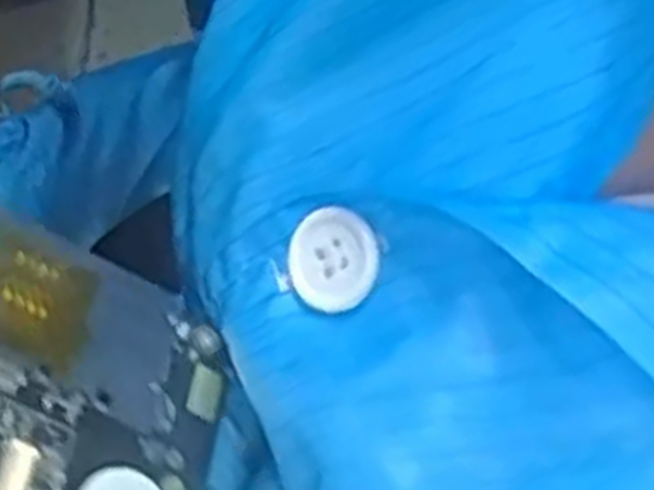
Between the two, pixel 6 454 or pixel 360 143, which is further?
pixel 360 143

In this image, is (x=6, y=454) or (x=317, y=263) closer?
(x=6, y=454)

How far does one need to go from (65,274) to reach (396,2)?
8.5 cm

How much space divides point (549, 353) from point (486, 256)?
0.066ft

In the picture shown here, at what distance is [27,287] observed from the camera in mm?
212

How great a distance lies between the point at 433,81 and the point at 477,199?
0.03 metres

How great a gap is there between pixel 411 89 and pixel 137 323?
7.1 cm

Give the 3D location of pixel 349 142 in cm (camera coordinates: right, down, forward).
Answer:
(0.4, -2.0, 22.4)

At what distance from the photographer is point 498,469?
0.19 meters

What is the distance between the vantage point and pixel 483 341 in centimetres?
19.9

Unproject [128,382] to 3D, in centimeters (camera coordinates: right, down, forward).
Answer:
(-3.9, 2.7, 21.7)

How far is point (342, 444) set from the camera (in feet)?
0.67

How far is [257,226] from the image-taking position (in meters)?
0.23

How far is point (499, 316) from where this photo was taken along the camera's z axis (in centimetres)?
19.8

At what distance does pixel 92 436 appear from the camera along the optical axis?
0.686 ft

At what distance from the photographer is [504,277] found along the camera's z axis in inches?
7.88

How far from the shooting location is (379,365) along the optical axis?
207 millimetres

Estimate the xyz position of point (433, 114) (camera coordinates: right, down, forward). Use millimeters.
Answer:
(19, -25, 217)

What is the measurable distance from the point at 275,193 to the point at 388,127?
27mm

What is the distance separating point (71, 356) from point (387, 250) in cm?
6.3
